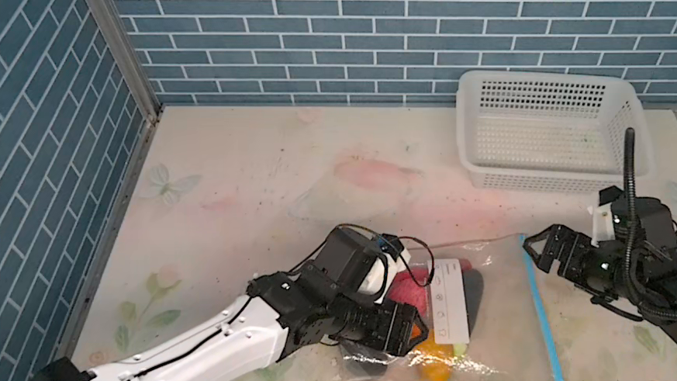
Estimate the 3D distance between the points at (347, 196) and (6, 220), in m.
0.536
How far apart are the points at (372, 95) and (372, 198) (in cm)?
27.9
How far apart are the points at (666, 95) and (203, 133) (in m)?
1.007
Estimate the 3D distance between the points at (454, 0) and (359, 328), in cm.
64.2
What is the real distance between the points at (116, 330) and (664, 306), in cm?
80.8
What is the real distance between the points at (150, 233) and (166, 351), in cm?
60.5
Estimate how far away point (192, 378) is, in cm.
49.0
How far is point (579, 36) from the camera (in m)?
1.127
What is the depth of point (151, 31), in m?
1.117
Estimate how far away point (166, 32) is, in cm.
112.4
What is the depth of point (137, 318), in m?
0.932
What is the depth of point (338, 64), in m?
1.183
